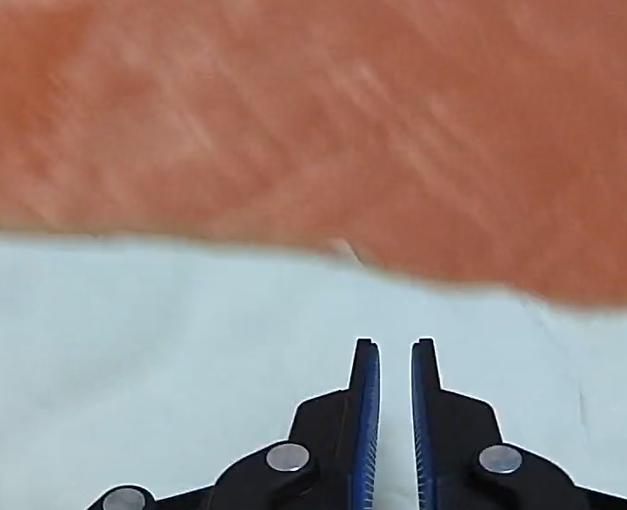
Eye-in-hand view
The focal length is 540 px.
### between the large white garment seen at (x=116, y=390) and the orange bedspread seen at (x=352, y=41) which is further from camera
the orange bedspread

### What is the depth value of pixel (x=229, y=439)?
roughly 0.163 m

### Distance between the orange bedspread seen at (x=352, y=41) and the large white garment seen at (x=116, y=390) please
roughly 0.250 m

